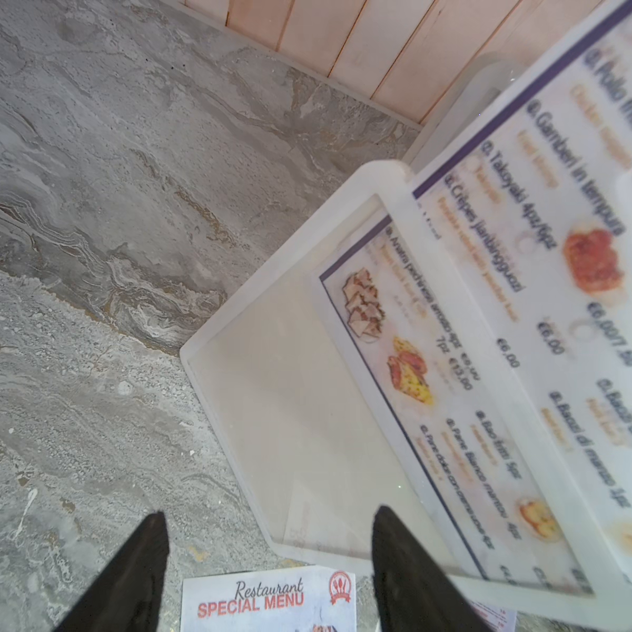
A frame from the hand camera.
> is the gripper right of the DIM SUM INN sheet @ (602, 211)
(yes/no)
no
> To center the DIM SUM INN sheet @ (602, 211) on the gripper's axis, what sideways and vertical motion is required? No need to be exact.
9 centimeters right; 7 centimeters up.
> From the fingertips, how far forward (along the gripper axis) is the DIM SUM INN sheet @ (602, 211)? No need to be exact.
Approx. 4 centimeters.
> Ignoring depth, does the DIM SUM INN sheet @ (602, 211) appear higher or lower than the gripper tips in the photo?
Higher.
